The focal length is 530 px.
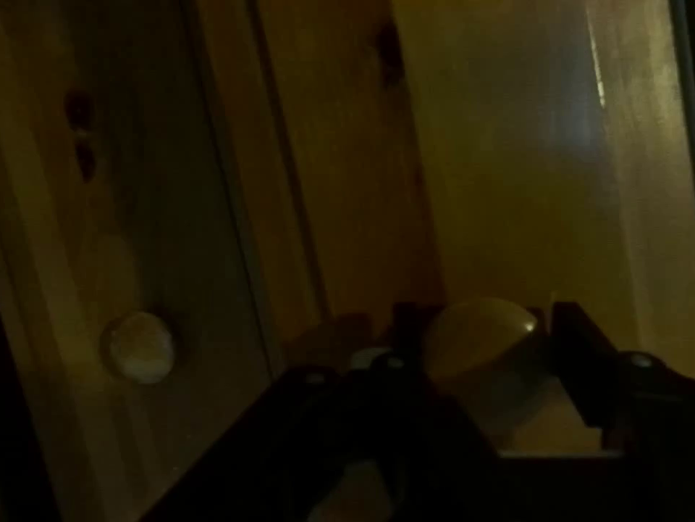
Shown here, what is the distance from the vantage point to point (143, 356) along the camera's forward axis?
1.140 feet

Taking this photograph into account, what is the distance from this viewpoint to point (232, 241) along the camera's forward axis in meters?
0.328

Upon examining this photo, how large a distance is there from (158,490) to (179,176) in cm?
21.5

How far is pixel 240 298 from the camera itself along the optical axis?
1.086ft

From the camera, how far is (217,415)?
34.8 centimetres

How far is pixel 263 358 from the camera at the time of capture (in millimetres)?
333

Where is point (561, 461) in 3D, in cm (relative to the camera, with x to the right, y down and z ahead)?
(3.8, 3.6, 9.1)

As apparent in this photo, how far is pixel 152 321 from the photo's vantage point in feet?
1.129

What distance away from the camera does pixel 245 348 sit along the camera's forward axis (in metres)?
0.335

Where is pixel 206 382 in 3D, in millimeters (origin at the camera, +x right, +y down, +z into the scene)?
(-89, 77, 346)

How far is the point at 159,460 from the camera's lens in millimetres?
369

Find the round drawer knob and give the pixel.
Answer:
(478, 338)
